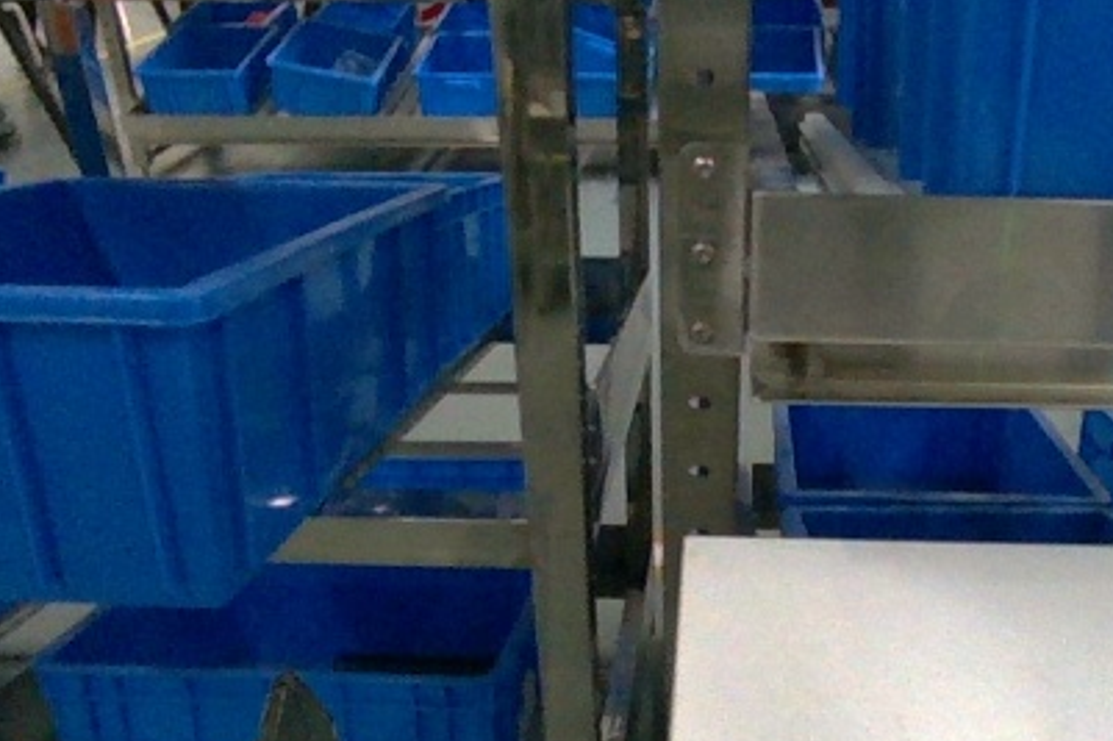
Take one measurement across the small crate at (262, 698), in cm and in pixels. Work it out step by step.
Real span ~ 42.2 cm
Endpoints: (45, 694), (522, 703)
Span in the image = sqrt((522 - 45)**2 + (703 - 694)**2) = 477 px
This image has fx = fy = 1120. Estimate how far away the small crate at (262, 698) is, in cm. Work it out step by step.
Depth = focal length * real span / span in the image = 1120 * 42.2 / 477 = 99.1 cm
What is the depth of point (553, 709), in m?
0.813
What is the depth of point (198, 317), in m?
0.528
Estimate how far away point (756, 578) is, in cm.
56.8
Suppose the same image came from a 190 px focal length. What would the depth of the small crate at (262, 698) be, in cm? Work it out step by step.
Depth = focal length * real span / span in the image = 190 * 42.2 / 477 = 16.8 cm
